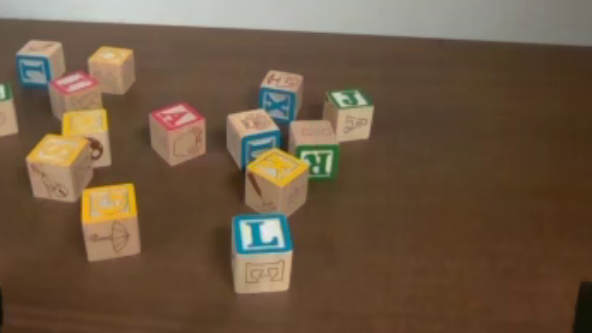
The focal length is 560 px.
<question>Scanning the image from left to right, is the yellow block at (108, 199) passed before the cube at (259, 230)?
Options: no | yes</question>
<answer>yes</answer>
<question>If a line-scan sensor read this frame column by column starting from the right edge, which would it capture first, the cube at (259, 230) or the yellow block at (108, 199)?
Options: the yellow block | the cube</question>
<answer>the cube</answer>
